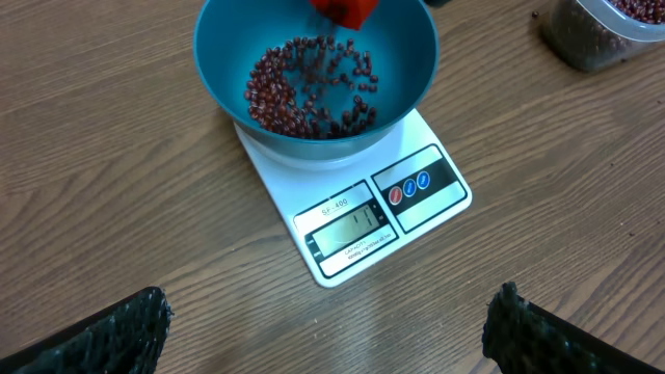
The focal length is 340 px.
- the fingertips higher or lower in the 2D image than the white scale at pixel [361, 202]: Lower.
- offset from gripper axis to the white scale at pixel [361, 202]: Right 0.02 meters and down 0.06 meters.
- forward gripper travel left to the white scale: 0.17 meters.
